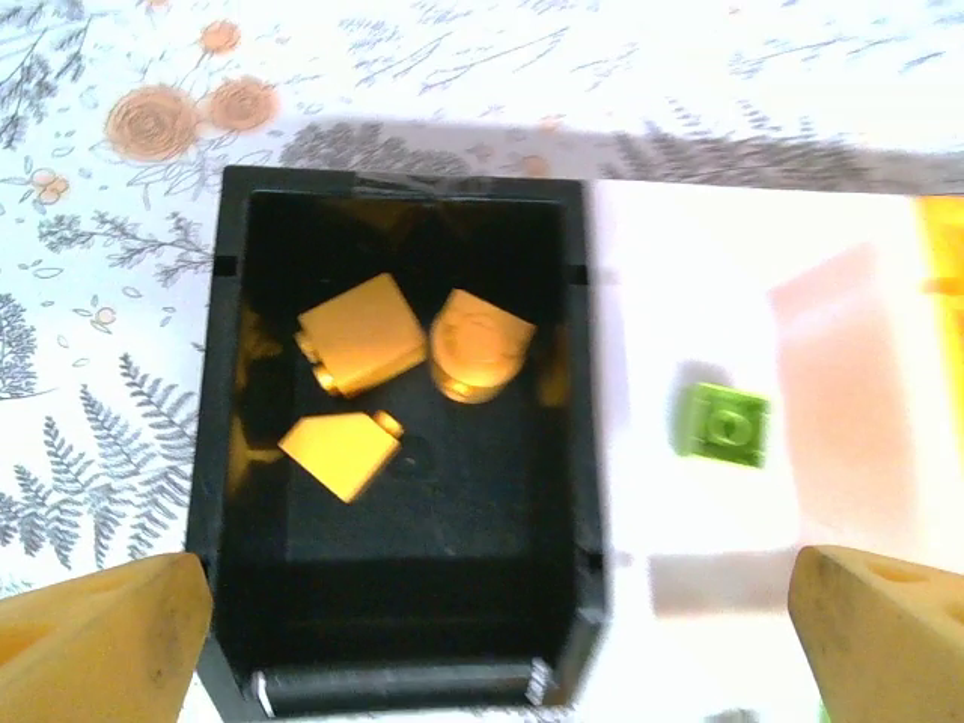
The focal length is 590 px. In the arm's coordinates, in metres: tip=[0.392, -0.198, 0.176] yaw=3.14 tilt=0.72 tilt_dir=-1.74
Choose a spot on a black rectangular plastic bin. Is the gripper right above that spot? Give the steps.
Black rectangular plastic bin: at (449, 588)
Going straight down, the gripper lands at: (444, 541)
Error right in the image ≈ 0.002 m
Error up in the image ≈ -0.018 m
Image right, in the arm's axes = (cos(yaw), sin(yaw)) = (cos(3.14), sin(3.14)) = (-1.000, 0.002)
Image up, in the arm's axes = (-sin(yaw), cos(yaw)) = (-0.002, -1.000)
Move = error right × image right + error up × image up = 0.002 × (-1.000, 0.002) + (-0.018) × (-0.002, -1.000) = (-0.002, 0.018) m
New position = tip + move = (0.392, -0.198) + (-0.002, 0.018) = (0.390, -0.180) m
Length of the move = √((-0.002)² + 0.018²) = 0.018 m
Lined up (within 0.02 m)? 0.018 < 0.02, so yes
